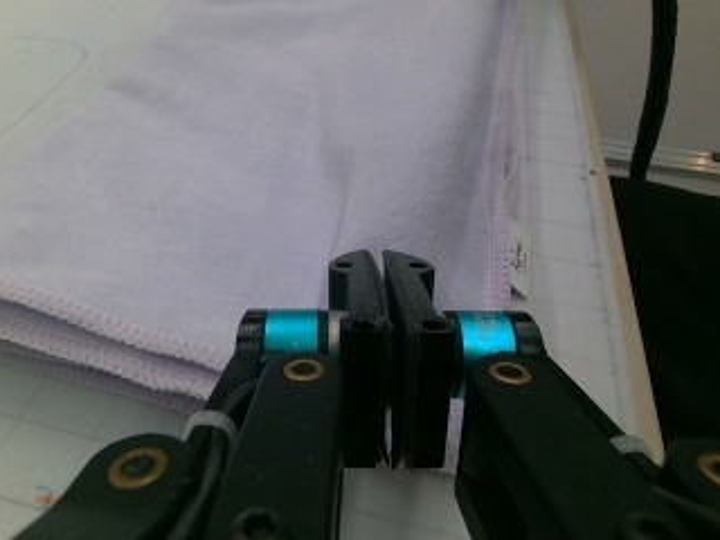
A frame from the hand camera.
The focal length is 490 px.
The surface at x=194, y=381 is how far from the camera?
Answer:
The surface at x=194, y=381 is at a depth of 12 centimeters.
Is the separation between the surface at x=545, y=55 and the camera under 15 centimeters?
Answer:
no
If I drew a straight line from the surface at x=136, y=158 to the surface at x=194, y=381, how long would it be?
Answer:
Measured point to point, the surface at x=136, y=158 and the surface at x=194, y=381 are 12 centimeters apart.
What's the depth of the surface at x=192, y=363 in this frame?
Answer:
Seen from the camera, the surface at x=192, y=363 lies at a depth of 12 centimeters.
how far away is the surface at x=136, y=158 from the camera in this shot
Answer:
The surface at x=136, y=158 has a depth from the camera of 19 centimeters.
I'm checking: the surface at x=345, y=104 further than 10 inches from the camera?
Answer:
no
